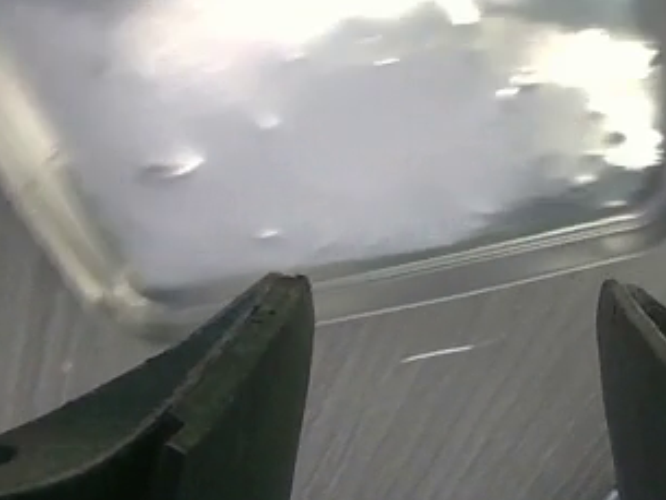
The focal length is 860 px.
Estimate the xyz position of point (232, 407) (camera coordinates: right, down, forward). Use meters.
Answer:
(-0.011, 0.018, 0.103)

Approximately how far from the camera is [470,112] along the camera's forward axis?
9.30 inches

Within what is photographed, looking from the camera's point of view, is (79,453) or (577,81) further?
(577,81)

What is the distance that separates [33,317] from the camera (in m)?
0.294

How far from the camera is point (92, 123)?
245mm

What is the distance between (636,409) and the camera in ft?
0.374

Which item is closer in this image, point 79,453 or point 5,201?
point 79,453

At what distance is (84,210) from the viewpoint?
26.5 cm

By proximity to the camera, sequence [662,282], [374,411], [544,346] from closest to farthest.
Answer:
[662,282]
[544,346]
[374,411]

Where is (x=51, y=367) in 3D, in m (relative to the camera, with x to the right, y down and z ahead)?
(-0.093, 0.039, 0.309)

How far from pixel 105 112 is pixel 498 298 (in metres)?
0.133

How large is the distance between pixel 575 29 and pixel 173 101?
110mm

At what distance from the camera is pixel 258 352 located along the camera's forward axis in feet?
0.373

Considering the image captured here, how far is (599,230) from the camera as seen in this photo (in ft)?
0.857

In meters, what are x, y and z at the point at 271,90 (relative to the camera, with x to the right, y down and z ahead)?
(-0.016, -0.043, 0.235)

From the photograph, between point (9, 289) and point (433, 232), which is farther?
point (9, 289)

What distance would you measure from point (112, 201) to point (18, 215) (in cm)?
2.8

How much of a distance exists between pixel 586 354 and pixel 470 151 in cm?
9.8

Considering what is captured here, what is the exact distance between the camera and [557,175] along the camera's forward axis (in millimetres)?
249

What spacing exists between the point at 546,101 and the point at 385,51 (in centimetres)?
4.8

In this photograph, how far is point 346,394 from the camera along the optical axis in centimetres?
31.4

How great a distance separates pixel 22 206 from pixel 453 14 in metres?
0.137

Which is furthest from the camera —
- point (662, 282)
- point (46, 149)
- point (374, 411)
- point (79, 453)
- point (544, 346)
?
point (374, 411)
